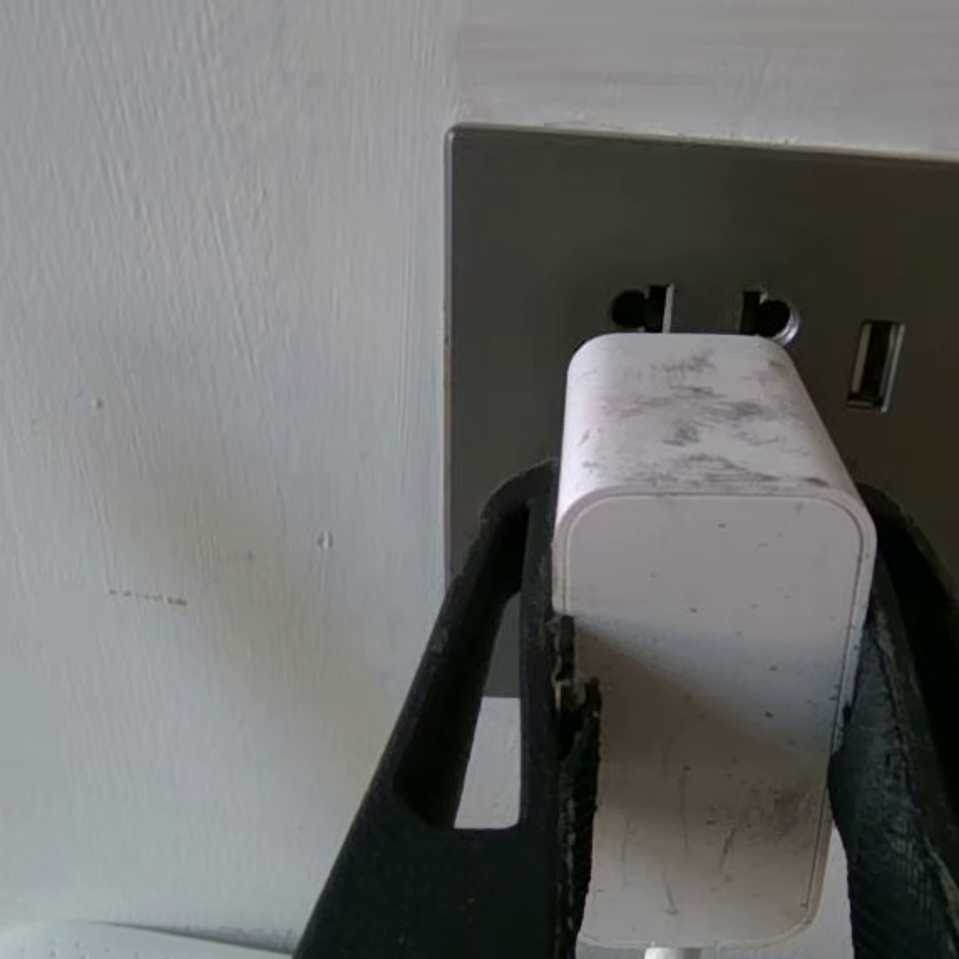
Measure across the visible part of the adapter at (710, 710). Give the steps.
True size ≈ 7.1 cm
Edge pixels: (705, 947), (720, 335)
Size in the image = √((720 - 705)² + (947 - 335)²) = 612 px
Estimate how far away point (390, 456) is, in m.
0.174
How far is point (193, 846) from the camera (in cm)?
20.9
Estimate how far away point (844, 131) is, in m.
0.153
